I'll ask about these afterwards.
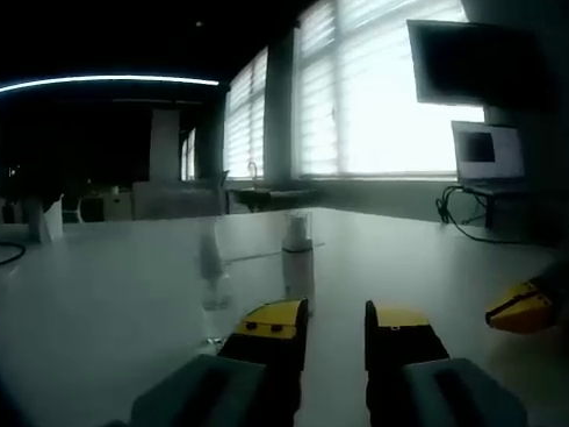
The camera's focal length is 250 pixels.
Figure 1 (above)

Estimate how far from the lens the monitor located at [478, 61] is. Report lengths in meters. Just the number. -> 0.56
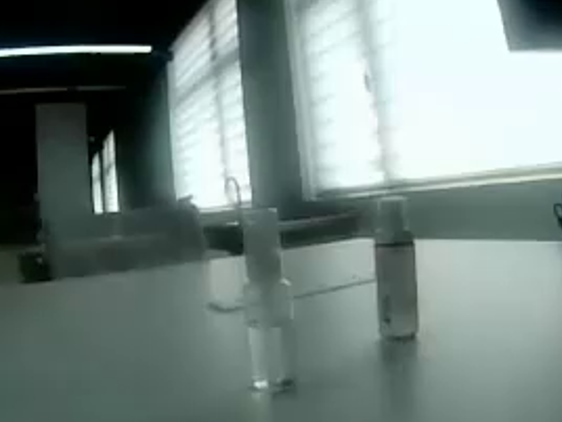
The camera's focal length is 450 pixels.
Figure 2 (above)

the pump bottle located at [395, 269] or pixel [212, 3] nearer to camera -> pump bottle located at [395, 269]
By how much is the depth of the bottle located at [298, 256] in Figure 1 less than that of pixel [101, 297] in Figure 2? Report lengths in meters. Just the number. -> 0.47
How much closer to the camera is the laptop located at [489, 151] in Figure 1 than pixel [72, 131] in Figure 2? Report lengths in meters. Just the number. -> 4.47
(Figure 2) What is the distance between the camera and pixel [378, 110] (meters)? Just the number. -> 1.97
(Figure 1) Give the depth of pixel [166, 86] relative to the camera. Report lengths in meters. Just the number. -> 3.89
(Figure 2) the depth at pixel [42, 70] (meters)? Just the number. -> 4.42
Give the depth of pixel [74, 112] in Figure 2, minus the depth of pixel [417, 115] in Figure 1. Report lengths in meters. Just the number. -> 3.96
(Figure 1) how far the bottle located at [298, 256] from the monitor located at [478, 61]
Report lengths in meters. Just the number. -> 0.94
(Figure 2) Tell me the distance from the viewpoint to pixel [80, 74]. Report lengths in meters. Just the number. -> 4.76
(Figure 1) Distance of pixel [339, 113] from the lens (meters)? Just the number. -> 1.79
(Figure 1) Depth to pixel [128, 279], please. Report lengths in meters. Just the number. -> 0.35
